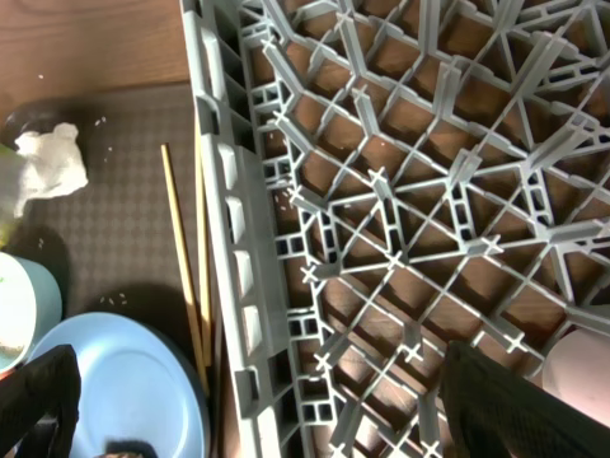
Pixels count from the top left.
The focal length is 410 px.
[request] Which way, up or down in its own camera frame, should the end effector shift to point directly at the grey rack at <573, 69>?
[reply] It has to go up to point at the grey rack at <573, 69>.
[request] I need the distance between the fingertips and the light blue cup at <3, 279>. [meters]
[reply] The fingertips are 0.444 meters from the light blue cup at <3, 279>.
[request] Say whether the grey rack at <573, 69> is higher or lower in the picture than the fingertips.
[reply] The grey rack at <573, 69> is higher in the picture.
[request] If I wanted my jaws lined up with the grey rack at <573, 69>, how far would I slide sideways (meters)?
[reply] I'd say 0.213 meters to the right.
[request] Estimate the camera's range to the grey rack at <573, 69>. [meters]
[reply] 0.282 meters or so.
